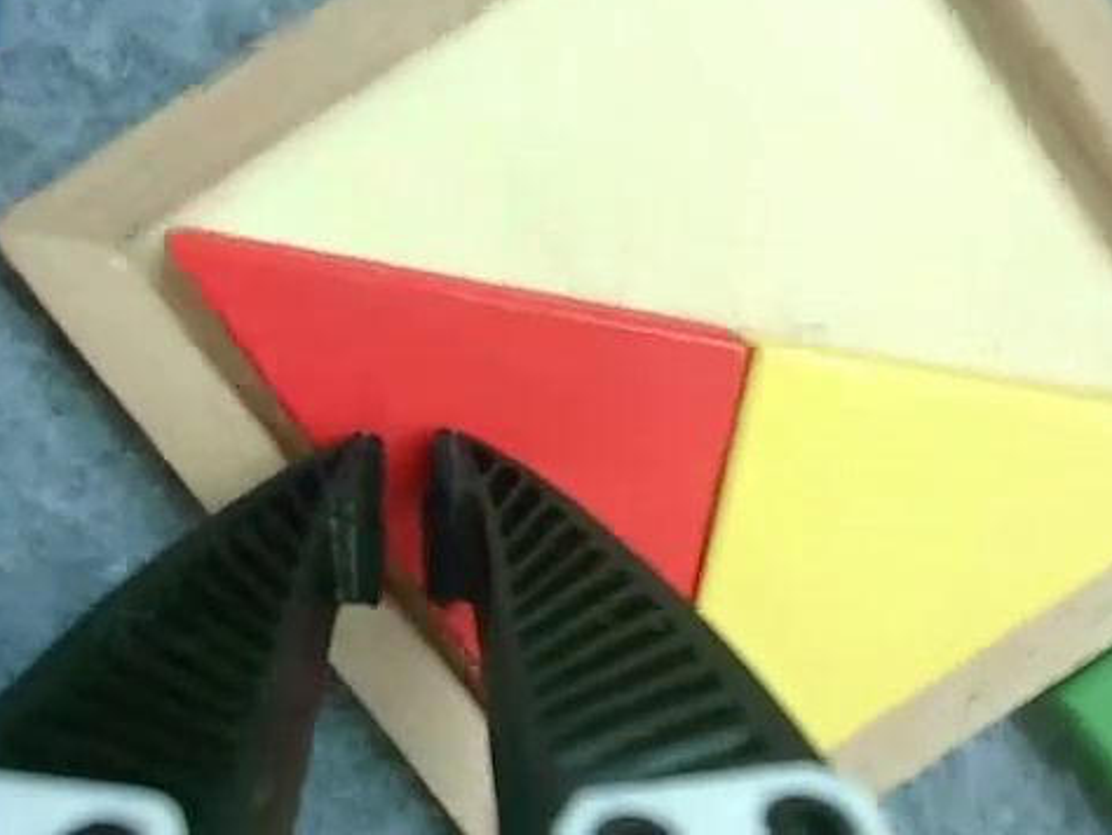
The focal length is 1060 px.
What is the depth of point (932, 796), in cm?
13.7
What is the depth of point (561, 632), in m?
0.09
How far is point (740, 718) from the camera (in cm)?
8.0
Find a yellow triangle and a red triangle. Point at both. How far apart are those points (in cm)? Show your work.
Yellow triangle: at (918, 507), depth ≈ 12.1 cm
Red triangle: at (498, 388), depth ≈ 11.8 cm
Difference across the image ≈ 5.0 cm
Depth difference = 12.1 - 11.8 = 0.3 cm
Distance = sqrt(difference across the image^2 + depth difference^2) = sqrt(5.0^2 + 0.3^2) = 5.0 cm
